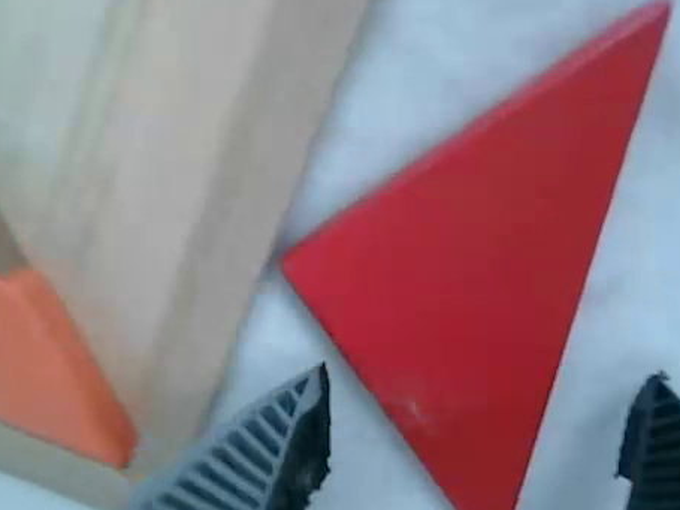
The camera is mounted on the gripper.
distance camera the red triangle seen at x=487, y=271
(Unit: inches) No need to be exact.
4 in
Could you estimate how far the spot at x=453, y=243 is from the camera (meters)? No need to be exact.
0.11 m
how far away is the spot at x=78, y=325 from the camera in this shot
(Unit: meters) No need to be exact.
0.12 m
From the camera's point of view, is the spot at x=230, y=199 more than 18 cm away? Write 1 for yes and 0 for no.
0
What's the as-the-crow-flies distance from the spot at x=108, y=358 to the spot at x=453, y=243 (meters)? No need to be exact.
0.07 m
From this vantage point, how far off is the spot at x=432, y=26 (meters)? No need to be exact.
0.11 m
